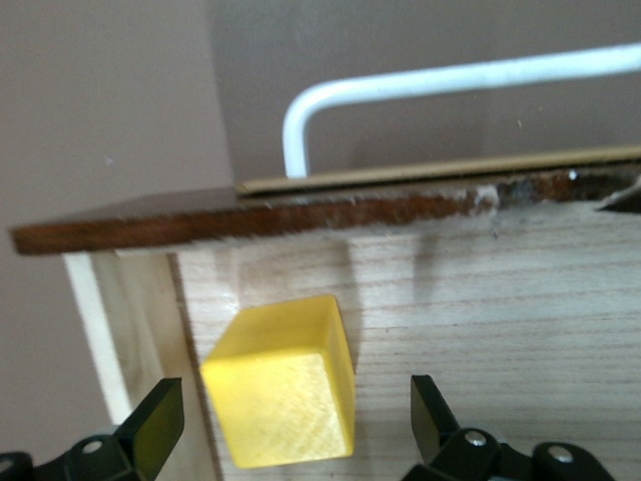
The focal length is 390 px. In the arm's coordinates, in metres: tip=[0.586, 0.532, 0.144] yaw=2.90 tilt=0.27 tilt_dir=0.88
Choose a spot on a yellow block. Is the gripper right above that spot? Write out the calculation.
Yellow block: at (286, 385)
Spot straight below the gripper: (297, 383)
Offset right in the picture: about 0.002 m
Offset up in the picture: about 0.021 m
Picture right, in the arm's axes = (cos(yaw), sin(yaw)) = (cos(2.90), sin(2.90)) = (-0.971, 0.239)
Picture up, in the arm's axes = (-sin(yaw), cos(yaw)) = (-0.239, -0.971)
Move = offset right * picture right + offset up * picture up = 0.002 * (-0.971, 0.239) + 0.021 * (-0.239, -0.971) = (-0.007, -0.020) m
New position = tip + move = (0.586, 0.532) + (-0.007, -0.020) = (0.579, 0.512) m
Length of the move = sqrt((-0.007)^2 + (-0.020)^2) = 0.021 m
Lined up (within 0.02 m)? 0.021 >= 0.02, so no
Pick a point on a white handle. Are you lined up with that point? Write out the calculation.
White handle: at (420, 85)
Spot straight below the gripper: (297, 383)
Offset right in the picture: about 0.059 m
Offset up in the picture: about 0.120 m
Picture right, in the arm's axes = (cos(yaw), sin(yaw)) = (cos(2.90), sin(2.90)) = (-0.971, 0.239)
Picture up, in the arm's axes = (-sin(yaw), cos(yaw)) = (-0.239, -0.971)
Move = offset right * picture right + offset up * picture up = 0.059 * (-0.971, 0.239) + 0.120 * (-0.239, -0.971) = (-0.086, -0.102) m
New position = tip + move = (0.586, 0.532) + (-0.086, -0.102) = (0.500, 0.430) m
Length of the move = sqrt((-0.086)^2 + (-0.102)^2) = 0.133 m
Lined up (within 0.02 m)? 0.133 >= 0.02, so no
